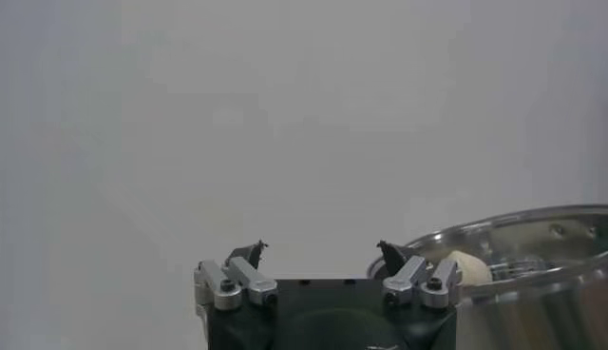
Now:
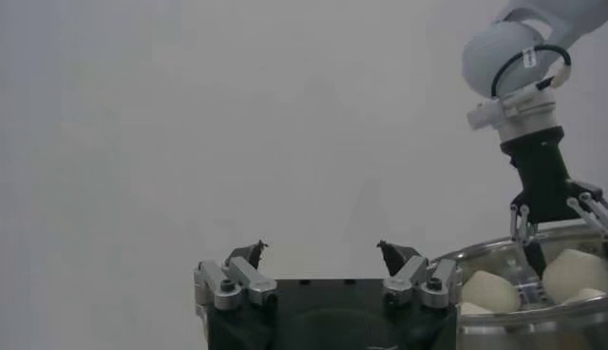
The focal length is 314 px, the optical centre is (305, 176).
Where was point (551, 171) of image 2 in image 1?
moved
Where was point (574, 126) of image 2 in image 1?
[551, 116]
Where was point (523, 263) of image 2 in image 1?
[495, 246]
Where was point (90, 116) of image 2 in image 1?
[70, 94]
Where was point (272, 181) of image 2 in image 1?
[256, 163]
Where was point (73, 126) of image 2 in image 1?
[52, 103]
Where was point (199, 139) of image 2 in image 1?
[184, 120]
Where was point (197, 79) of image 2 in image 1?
[181, 59]
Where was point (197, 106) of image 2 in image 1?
[181, 86]
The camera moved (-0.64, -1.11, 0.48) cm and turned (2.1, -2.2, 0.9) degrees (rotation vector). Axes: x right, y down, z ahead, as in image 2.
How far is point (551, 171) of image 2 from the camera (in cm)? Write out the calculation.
Same point in image 1: it moved, so can't triangulate
Depth ~ 36.9 cm
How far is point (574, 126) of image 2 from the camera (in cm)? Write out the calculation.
Same point in image 1: (551, 116)
Lens distortion: small
Corrected for the turn = (551, 116) rotated by (-2.1, 2.2, -0.9) degrees = (568, 122)
Parallax in x = 568 - 574 = -6 px, too small to triangulate
Depth ~ 67.3 cm
